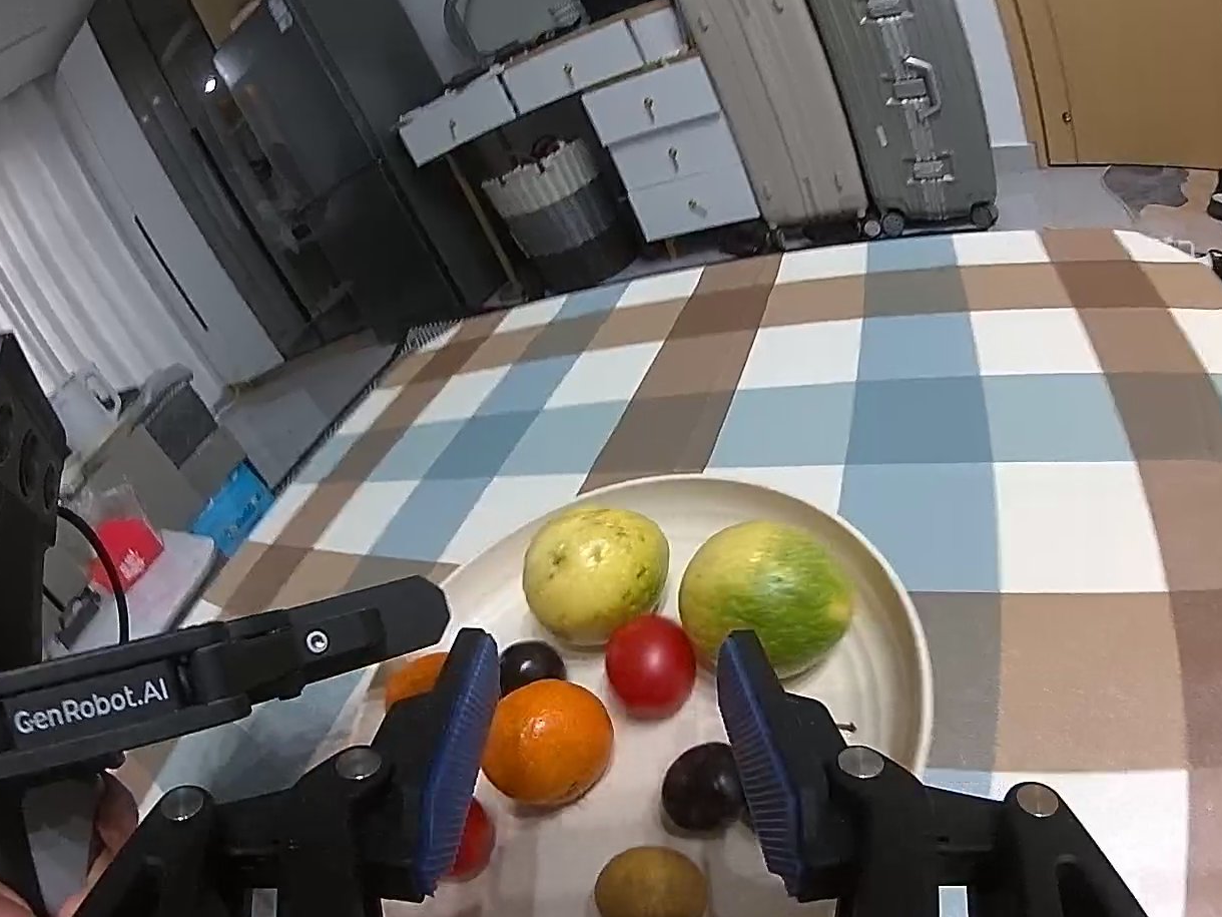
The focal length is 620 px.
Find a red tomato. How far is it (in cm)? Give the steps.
Location: (647, 651)
Edge pixels: (626, 624), (677, 709)
Size in the image = sqrt((677 - 626)^2 + (709 - 624)^2) = 99 px
Real size: about 3.2 cm
Distance = focal length * real size / size in the image = 620 * 3.2 / 99 = 20.0 cm
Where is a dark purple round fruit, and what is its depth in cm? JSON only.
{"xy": [703, 796], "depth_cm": 14.9}
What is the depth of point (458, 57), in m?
1.831
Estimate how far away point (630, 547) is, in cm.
20.4
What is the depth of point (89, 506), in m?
0.755
